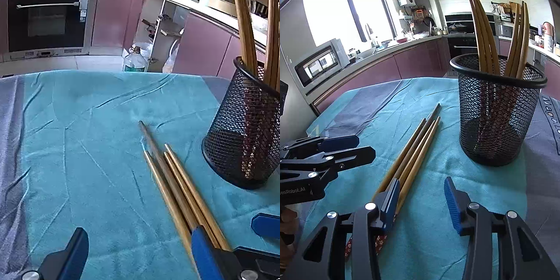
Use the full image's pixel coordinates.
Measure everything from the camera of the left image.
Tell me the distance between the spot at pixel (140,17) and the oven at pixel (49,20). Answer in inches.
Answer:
31.6 in
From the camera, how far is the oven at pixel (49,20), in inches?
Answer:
69.6 in
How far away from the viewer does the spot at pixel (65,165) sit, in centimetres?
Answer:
16.1 cm
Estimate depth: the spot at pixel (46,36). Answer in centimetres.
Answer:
186.9 cm
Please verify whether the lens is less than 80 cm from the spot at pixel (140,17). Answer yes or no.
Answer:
no
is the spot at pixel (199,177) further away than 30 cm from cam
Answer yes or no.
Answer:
no
